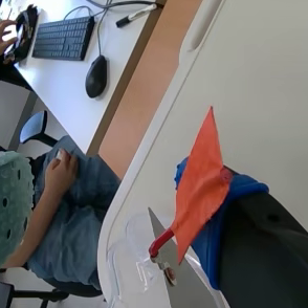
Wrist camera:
Point (28,22) or point (50,199), which one's closer?
Point (50,199).

Work out which of point (89,264) and point (181,100) is closer to the camera.
Point (181,100).

What distance separates point (89,264) from point (40,285)?
Approx. 1.36 m.

In three-dimensional space, how far apart are point (50,199) and point (108,188)?
Approx. 0.18 m.

How far off is point (40,285) from whoever took this picture?
Approx. 2.37 m.

